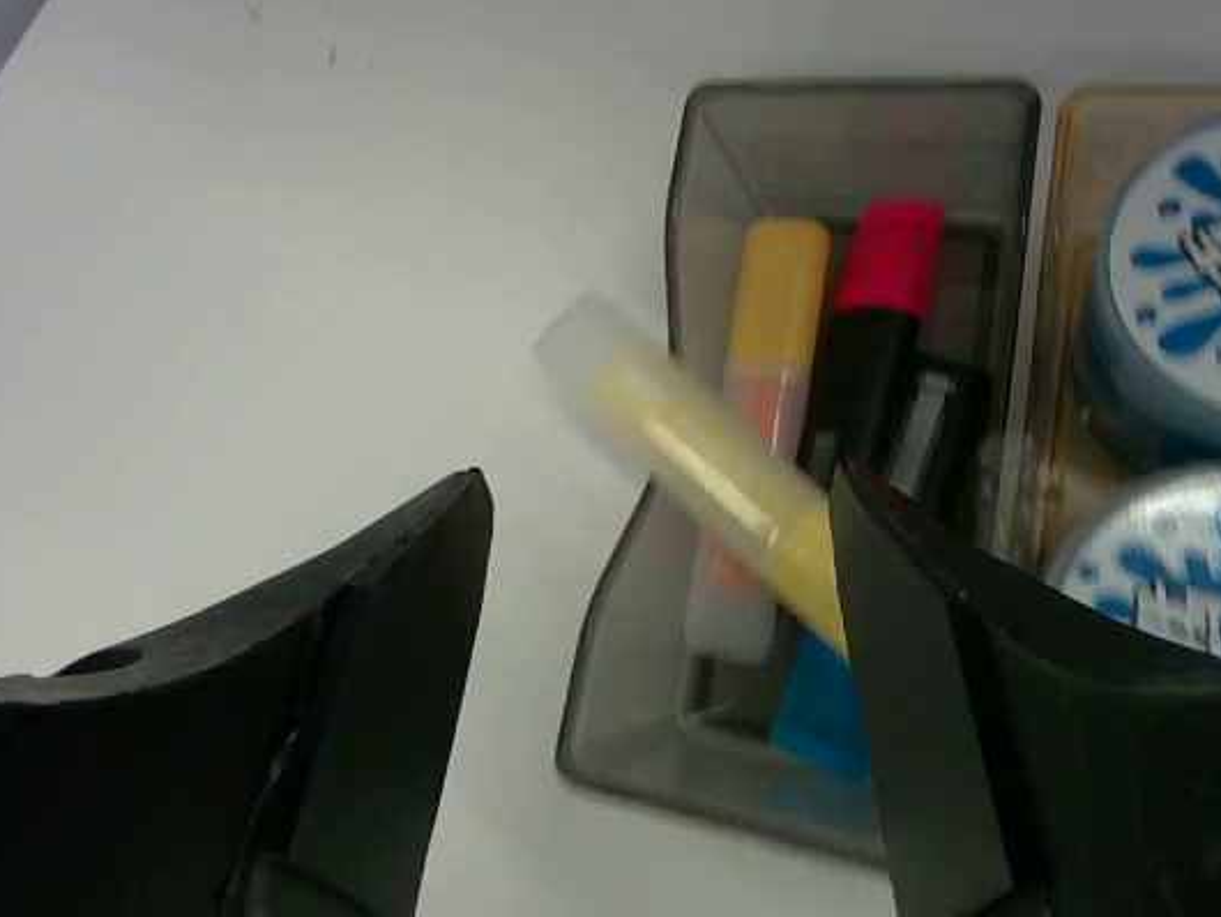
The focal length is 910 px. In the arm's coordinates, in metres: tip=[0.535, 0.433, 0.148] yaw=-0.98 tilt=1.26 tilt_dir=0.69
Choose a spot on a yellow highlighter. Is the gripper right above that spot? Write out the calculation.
Yellow highlighter: pixel (653, 411)
Going straight down, the gripper lands at: (750, 547)
Error right in the picture ~ -0.019 m
Error up in the picture ~ 0.031 m
Picture right, in the arm's axes = (cos(yaw), sin(yaw)) = (cos(-0.98), sin(-0.98)) = (0.557, -0.830)
Picture up, in the arm's axes = (-sin(yaw), cos(yaw)) = (0.830, 0.557)
Move = error right * picture right + error up * picture up = -0.019 * (0.557, -0.830) + 0.031 * (0.830, 0.557) = (0.015, 0.033) m
Target = tip + move = (0.535, 0.433) + (0.015, 0.033) = (0.550, 0.466) m
Length of the move = sqrt(0.015**2 + 0.033**2) = 0.036 m
Lined up (within 0.02 m)? 0.036 >= 0.02, so no
